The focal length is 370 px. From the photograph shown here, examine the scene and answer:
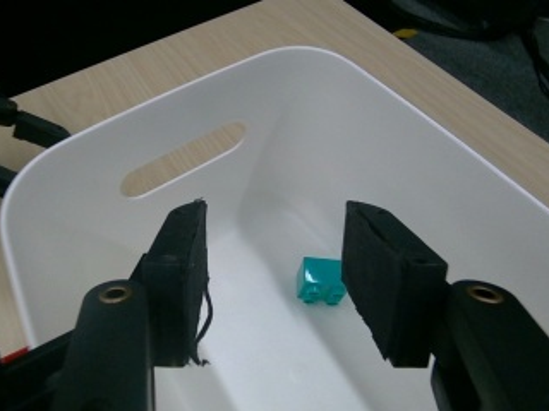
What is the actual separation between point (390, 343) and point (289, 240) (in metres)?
0.223

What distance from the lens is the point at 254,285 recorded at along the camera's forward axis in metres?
0.281

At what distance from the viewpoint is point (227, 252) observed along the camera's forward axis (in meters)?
0.295

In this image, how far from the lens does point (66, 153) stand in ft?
0.530

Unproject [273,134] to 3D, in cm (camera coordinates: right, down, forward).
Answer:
(-0.1, -4.7, 24.6)

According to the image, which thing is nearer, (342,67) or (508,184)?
(508,184)

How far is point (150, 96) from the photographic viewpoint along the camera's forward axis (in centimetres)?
39.0

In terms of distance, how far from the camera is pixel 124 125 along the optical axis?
17.3 centimetres

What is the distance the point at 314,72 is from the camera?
207 millimetres

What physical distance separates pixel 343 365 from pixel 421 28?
1535mm

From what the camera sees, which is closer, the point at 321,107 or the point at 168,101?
the point at 168,101

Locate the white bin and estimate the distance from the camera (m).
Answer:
(78, 146), 0.163 m

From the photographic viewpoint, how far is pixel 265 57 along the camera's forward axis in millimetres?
196

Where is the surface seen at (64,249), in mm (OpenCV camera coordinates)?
(-105, 22, 177)

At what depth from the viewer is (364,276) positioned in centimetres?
8.7

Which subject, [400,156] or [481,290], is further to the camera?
[400,156]

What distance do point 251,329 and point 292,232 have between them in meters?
0.083

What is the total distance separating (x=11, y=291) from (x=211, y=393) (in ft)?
0.570
